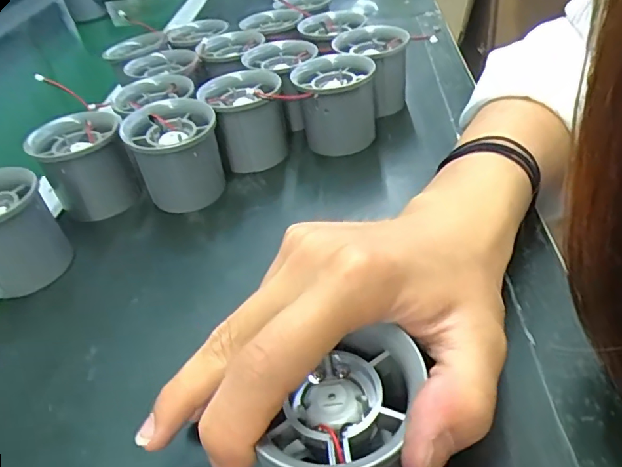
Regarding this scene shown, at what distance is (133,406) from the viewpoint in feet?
0.684

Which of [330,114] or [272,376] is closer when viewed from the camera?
[272,376]

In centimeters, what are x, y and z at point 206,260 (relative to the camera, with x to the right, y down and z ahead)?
(-5.9, 1.5, 27.7)

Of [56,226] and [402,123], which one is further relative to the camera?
[402,123]

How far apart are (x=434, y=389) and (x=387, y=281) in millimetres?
33

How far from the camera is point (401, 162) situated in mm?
335

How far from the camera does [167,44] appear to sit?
15.97 inches

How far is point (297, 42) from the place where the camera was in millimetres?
379

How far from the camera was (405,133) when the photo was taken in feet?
1.175

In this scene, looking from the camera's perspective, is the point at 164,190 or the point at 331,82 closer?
the point at 164,190

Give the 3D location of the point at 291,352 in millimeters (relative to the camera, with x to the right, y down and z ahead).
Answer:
(-5, 32, 132)

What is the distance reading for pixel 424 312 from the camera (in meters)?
0.153

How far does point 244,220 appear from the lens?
0.300m

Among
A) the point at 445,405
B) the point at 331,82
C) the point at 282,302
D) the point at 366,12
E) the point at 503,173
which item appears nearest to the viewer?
the point at 445,405

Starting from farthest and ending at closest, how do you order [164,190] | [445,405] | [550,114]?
1. [164,190]
2. [550,114]
3. [445,405]

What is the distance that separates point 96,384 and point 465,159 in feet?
0.656

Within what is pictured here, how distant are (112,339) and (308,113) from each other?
186 mm

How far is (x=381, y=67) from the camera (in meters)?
0.352

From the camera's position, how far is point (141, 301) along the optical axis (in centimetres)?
25.9

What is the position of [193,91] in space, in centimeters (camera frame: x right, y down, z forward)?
(-8.0, -9.7, 33.7)

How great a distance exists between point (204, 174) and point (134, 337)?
109 millimetres

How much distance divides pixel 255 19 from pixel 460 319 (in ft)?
1.247

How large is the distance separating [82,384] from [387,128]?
0.258 meters
